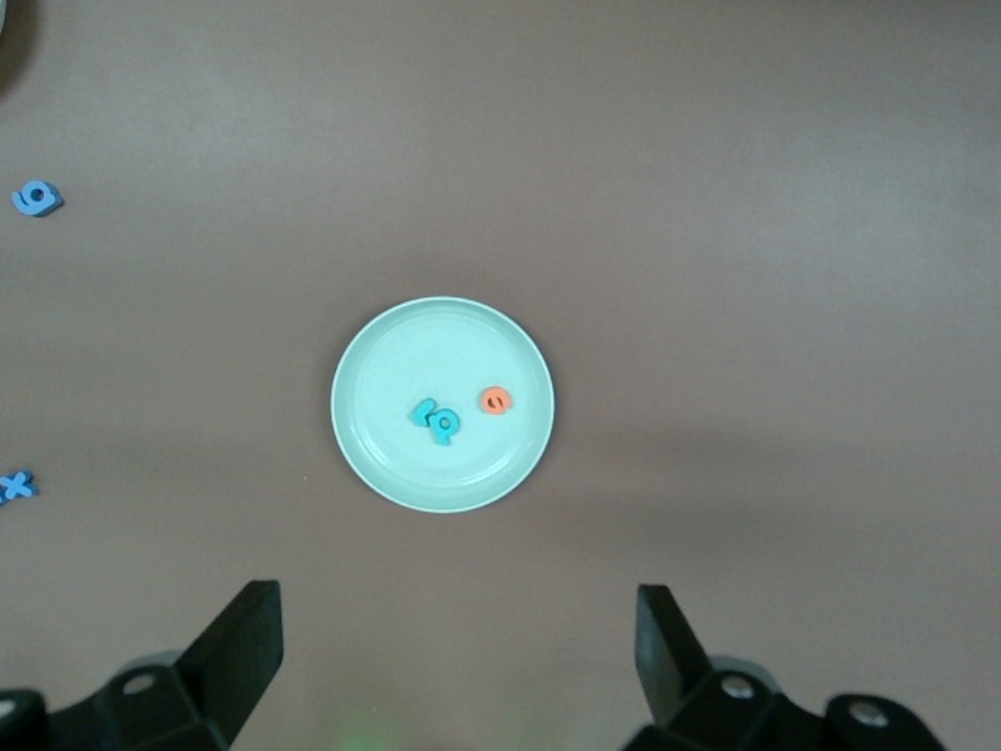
Estimate the blue plate at 443,351's real width, not how big it looks in the image. Answer in a sentence.
Side to side, the width of the blue plate at 443,351 is about 7.8 inches.

depth of the blue plate at 443,351
Answer in a sentence.
The distance between the camera and the blue plate at 443,351 comes out to 21.6 inches.

